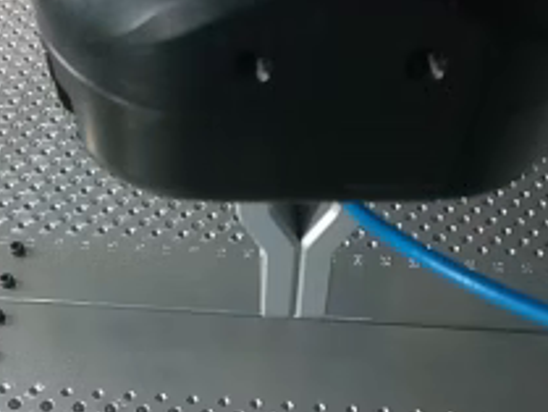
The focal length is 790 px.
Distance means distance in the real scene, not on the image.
The Euclidean distance from the point at (279, 384) to the point at (9, 326) measures eighteen centimetres.
Along the camera's viewing axis, the point at (541, 379) is fifty-two centimetres out.
The vector from the point at (410, 316) to the point at (541, 379) has a length of nine centimetres.
Comparing how far the point at (19, 185) and the point at (9, 326) are from the camera, the farther is the point at (19, 185).
By my estimate, the point at (378, 284) is fifty-six centimetres from the camera.
The point at (491, 408) lies at roughly fifty centimetres from the camera.
